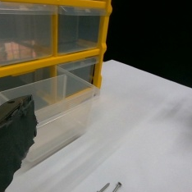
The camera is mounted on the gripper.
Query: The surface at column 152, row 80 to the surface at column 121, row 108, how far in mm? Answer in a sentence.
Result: My estimate is 232 mm.
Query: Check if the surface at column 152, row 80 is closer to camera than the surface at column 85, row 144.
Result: Nope.
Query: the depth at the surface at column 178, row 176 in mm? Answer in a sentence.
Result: I'd say 269 mm.
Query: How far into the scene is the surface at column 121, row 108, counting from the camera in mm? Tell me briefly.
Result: Approximately 416 mm.
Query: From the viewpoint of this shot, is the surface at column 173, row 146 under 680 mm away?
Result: Yep.
